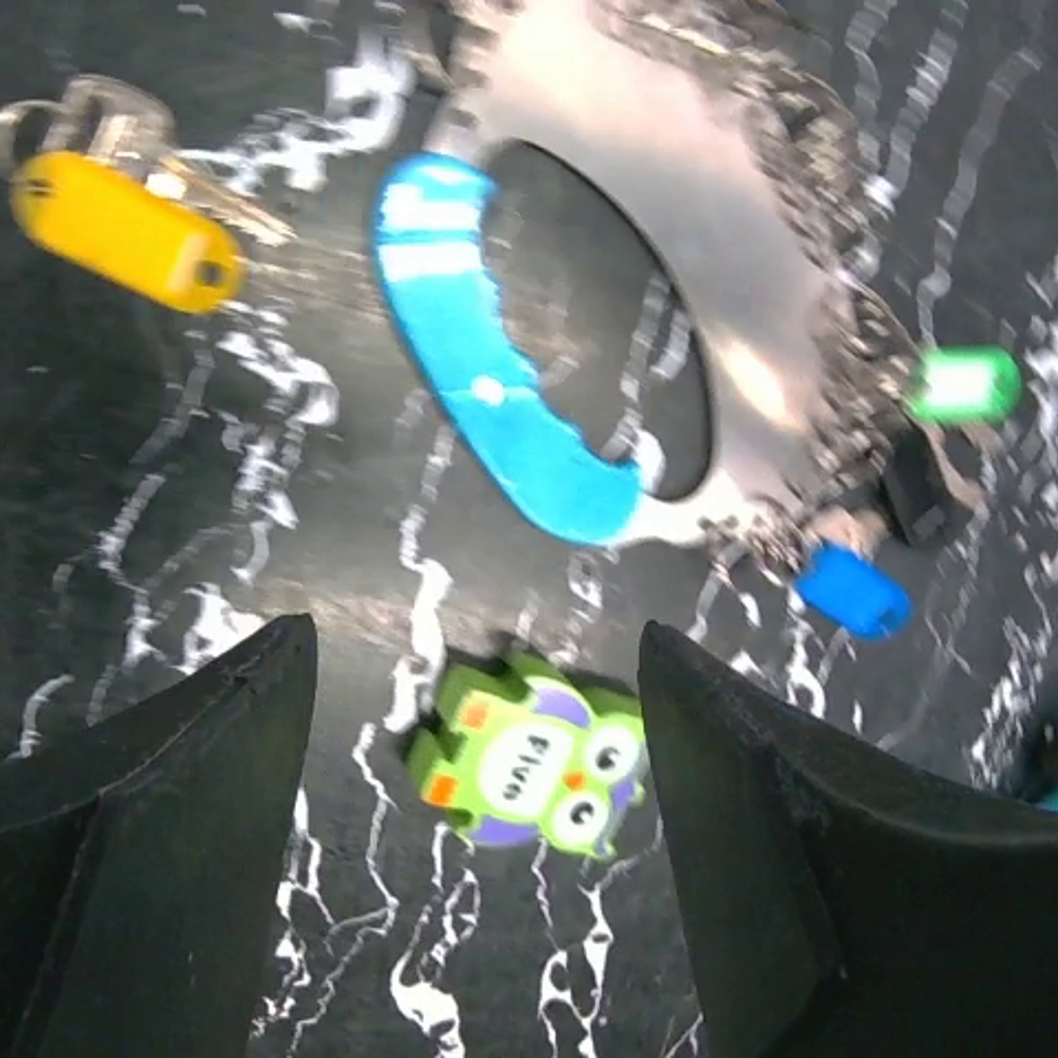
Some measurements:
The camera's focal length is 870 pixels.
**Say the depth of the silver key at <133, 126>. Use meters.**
0.192m

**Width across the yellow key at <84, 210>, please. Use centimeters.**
2.2cm

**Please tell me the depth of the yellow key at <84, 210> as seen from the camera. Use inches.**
7.5in

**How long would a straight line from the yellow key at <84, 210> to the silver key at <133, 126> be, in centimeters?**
2.2cm

